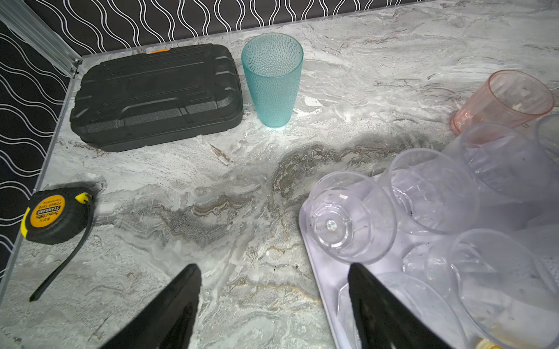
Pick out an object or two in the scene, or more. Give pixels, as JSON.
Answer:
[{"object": "teal glass", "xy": [272, 81]}, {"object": "pink glass", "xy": [502, 100]}]

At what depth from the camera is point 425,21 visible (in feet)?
1.444

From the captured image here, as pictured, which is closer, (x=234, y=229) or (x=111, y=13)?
(x=234, y=229)

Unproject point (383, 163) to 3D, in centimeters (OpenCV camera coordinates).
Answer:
(16.8, -0.1, 30.5)

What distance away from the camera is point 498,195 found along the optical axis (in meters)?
0.192

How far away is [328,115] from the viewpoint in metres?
0.346

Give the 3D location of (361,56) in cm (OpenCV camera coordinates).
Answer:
(17.9, -21.0, 40.4)

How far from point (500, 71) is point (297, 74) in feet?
0.935

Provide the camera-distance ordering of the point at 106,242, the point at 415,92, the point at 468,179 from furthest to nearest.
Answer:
the point at 415,92, the point at 106,242, the point at 468,179

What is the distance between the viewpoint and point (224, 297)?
24.1 cm

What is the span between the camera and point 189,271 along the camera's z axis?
8.7 centimetres

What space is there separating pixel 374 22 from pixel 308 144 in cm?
34.7

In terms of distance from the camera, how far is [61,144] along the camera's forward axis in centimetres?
34.2

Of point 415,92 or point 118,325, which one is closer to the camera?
point 118,325

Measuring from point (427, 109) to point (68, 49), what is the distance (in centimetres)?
76.2

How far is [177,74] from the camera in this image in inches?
12.07

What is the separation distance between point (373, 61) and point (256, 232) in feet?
1.256

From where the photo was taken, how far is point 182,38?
1.577ft
